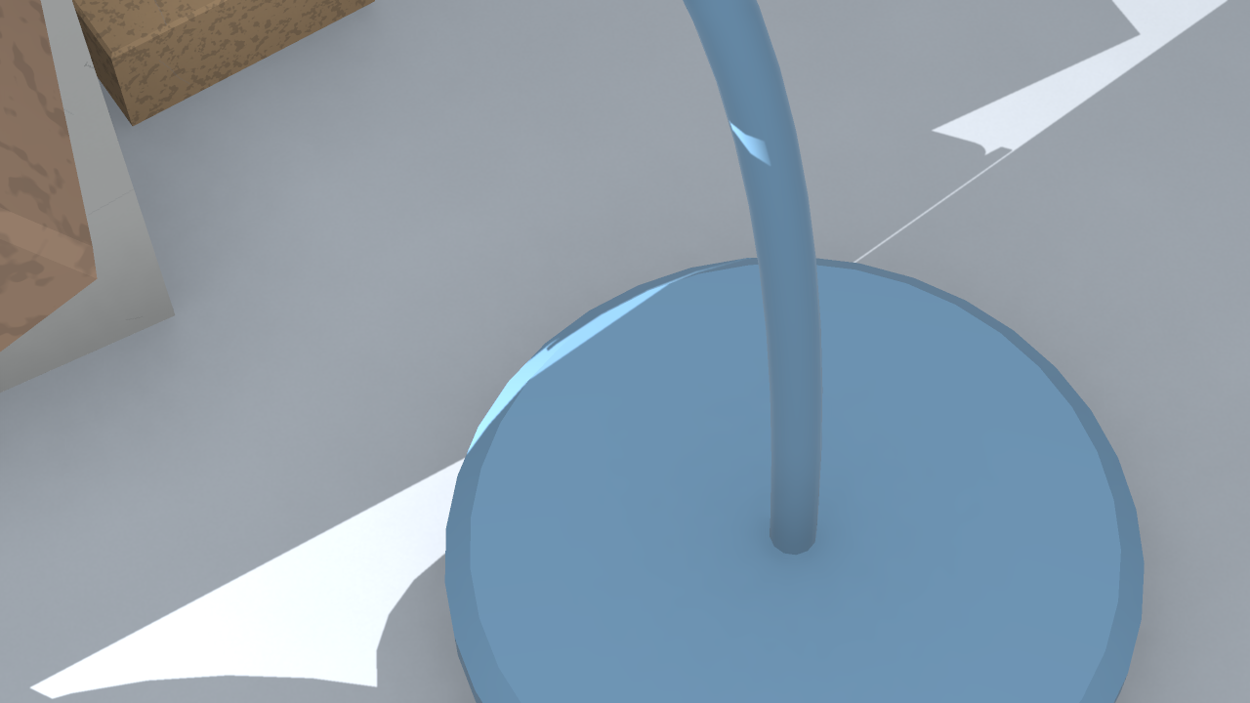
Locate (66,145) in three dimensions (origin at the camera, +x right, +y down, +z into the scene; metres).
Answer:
(-0.058, -0.021, 0.251)

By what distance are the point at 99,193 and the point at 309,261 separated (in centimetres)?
5.9

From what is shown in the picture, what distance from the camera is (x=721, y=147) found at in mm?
516

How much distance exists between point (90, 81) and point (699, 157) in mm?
139

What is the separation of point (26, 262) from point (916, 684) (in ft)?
0.76

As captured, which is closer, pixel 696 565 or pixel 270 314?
pixel 696 565

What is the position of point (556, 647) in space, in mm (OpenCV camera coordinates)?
(-12, 53, 436)

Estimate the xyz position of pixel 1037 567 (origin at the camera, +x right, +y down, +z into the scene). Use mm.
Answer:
(75, 39, 442)

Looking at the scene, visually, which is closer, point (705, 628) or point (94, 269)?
point (94, 269)

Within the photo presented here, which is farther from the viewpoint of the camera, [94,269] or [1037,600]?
[1037,600]

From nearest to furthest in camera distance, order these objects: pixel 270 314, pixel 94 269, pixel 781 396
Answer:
pixel 94 269
pixel 781 396
pixel 270 314

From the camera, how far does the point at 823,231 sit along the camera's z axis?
1.653 feet

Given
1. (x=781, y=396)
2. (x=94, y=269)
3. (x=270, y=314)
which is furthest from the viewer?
(x=270, y=314)

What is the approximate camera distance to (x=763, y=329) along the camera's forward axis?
1.543 feet

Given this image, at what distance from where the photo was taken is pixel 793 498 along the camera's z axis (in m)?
0.43

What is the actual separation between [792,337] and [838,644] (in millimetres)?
79

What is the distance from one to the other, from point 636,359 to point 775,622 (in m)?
0.06

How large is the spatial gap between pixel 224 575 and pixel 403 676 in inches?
1.62

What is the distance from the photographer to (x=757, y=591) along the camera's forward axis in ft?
1.45

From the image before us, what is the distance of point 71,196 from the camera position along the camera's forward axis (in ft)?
0.81

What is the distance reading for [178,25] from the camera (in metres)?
0.51

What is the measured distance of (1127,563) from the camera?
44.4 centimetres

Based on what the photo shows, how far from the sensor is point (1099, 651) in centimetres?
43.4
